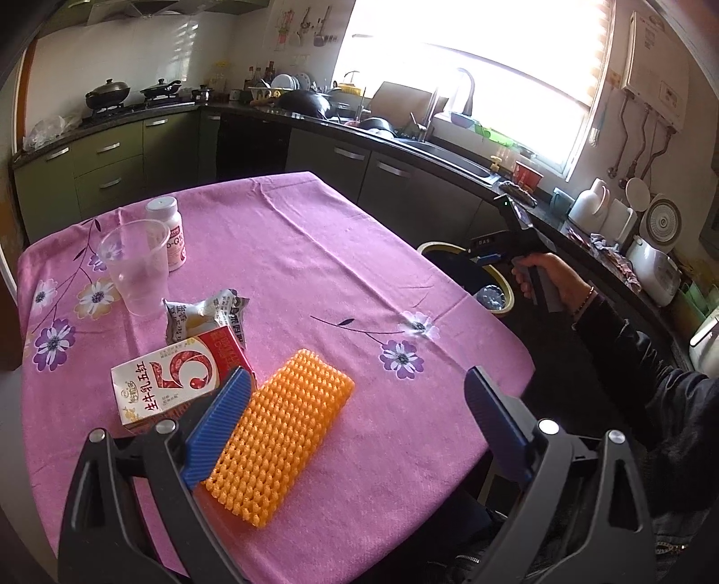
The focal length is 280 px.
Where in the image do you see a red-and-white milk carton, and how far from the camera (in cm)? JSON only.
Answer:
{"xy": [180, 372], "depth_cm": 16.6}

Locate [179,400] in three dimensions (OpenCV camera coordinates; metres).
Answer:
(-0.122, 0.072, 0.151)

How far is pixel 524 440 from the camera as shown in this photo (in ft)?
0.210

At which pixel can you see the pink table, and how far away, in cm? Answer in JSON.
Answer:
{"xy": [315, 270], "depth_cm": 35.0}

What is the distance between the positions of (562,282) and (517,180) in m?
0.831

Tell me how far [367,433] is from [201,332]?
16.0 centimetres

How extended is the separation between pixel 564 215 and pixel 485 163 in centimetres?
44.5

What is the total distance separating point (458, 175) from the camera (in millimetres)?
738

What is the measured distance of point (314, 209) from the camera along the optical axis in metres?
0.478

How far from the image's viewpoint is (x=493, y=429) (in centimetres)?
8.1

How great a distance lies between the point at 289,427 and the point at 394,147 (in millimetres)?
872

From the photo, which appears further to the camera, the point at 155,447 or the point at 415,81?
the point at 415,81

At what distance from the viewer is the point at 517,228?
15.25 inches

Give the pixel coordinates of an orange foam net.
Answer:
(277,431)

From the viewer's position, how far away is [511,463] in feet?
0.216

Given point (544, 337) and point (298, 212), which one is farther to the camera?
point (544, 337)

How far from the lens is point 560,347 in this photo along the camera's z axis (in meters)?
0.761

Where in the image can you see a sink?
(448, 155)

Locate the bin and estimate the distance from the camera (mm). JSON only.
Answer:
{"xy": [496, 277], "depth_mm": 581}

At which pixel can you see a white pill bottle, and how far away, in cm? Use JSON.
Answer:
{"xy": [177, 244], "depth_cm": 27.1}

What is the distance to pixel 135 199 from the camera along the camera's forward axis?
122.1 centimetres

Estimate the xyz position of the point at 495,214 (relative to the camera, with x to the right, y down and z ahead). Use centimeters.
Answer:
(41.3, -24.2, 72.8)

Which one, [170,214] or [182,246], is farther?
[182,246]
